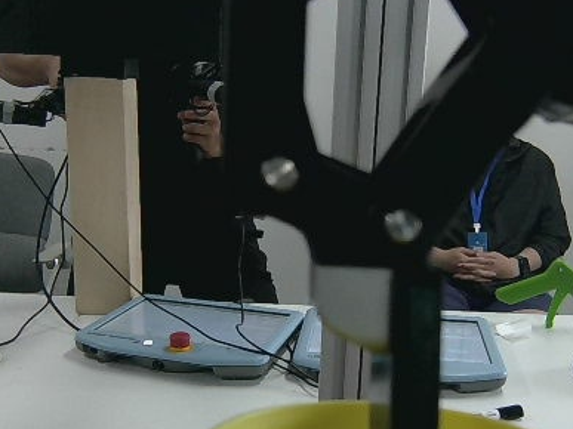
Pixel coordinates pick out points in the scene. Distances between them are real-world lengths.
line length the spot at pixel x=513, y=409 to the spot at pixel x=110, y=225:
70 cm
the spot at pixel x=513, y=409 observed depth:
85 cm
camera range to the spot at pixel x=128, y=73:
112 cm
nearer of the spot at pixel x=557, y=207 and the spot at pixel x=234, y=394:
The spot at pixel x=234, y=394
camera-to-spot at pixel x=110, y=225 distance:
116 cm
